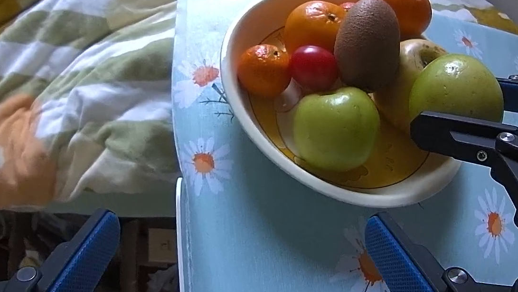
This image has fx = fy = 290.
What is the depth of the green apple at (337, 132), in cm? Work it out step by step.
Actual size ≈ 4.4 cm
Opposite edges: (329, 93), (345, 171)
Size in the image = √((345 − 329)² + (171 − 93)²) = 80 px
Distance = focal length × actual size ÷ size in the image = 290 × 4.4 ÷ 80 = 15.9 cm
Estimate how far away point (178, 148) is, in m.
0.19
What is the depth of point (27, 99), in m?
0.43
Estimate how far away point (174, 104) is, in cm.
20.8
